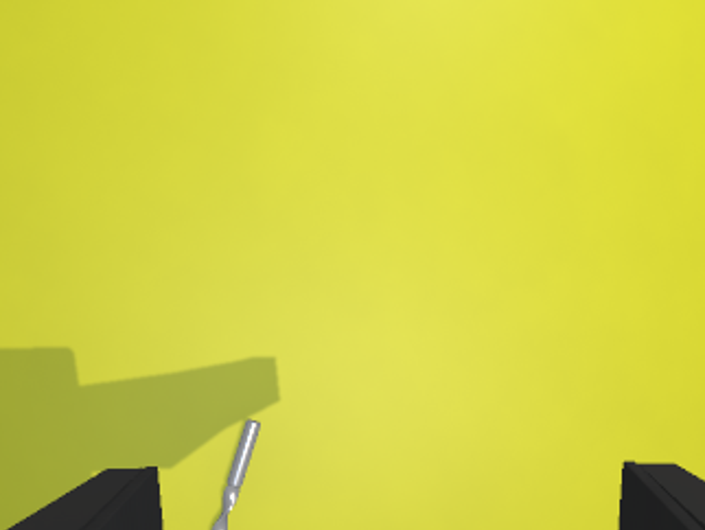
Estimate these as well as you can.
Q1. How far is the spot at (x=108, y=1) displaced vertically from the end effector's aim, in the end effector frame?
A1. up by 15.3 centimeters

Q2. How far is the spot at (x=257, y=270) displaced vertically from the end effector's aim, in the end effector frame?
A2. up by 2.8 centimeters

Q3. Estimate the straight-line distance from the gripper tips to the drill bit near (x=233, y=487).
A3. approx. 21.2 centimeters

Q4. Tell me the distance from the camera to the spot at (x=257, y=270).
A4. approx. 33.1 centimeters

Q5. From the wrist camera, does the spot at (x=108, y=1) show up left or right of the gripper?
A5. left

